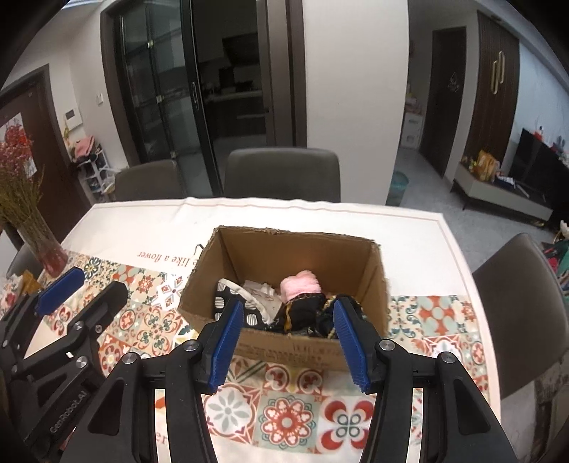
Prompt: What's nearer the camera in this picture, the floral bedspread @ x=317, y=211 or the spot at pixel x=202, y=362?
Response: Not found

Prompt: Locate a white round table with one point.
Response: Not found

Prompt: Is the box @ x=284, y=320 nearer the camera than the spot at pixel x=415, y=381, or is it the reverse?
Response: The spot at pixel x=415, y=381

